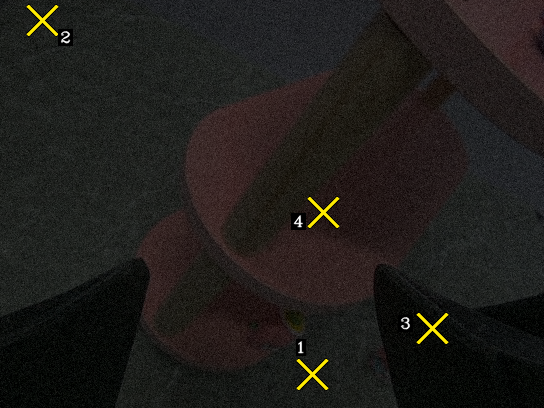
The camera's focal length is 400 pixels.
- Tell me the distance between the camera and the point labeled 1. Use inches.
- The depth is 17.2 inches.
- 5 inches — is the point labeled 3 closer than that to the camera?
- yes
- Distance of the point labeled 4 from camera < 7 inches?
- no
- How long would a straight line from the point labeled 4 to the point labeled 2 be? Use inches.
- Close to 19.6 inches.
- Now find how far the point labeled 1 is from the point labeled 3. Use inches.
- Best guess: 15.0 inches.
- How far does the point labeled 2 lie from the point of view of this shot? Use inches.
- I'd estimate 21.6 inches.
